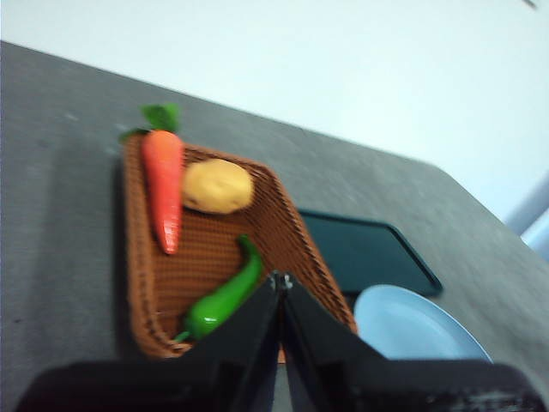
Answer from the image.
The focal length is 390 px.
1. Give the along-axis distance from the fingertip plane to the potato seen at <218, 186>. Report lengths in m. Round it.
approximately 0.30 m
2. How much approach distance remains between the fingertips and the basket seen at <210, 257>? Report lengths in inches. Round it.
approximately 10 in
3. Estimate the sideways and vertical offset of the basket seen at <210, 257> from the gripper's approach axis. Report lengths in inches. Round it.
3 in to the left / 5 in down
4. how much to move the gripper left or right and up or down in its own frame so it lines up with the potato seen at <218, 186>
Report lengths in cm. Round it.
7 cm to the left / 6 cm down
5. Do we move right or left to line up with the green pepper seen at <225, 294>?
left
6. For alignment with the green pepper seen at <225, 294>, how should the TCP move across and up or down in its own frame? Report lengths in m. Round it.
0.05 m to the left / 0.12 m down
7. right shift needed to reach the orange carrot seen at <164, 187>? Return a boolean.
false
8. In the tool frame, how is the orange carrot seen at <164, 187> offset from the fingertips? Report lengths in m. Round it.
0.12 m to the left / 0.05 m down / 0.27 m forward
